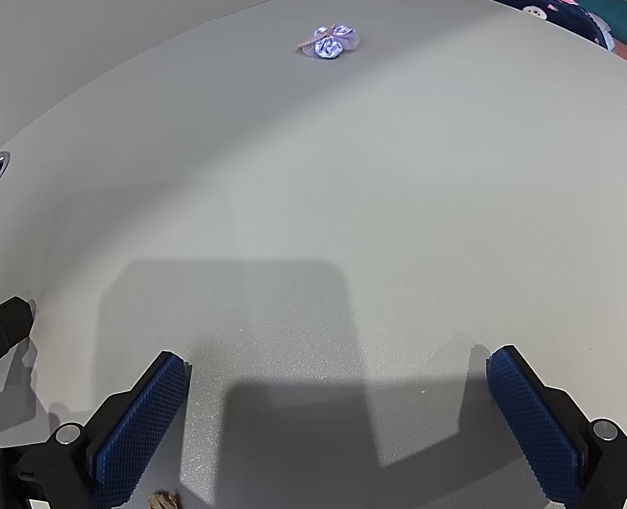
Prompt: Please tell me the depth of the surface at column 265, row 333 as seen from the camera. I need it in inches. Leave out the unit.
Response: 5.0

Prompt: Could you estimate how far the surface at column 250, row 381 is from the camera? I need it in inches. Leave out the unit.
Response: 4.6

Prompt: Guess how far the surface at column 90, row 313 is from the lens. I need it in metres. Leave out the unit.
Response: 0.136

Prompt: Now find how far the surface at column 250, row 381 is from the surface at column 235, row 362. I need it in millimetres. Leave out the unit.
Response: 10

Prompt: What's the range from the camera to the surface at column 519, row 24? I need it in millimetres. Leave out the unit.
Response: 295

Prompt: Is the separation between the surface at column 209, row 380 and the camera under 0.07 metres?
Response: no

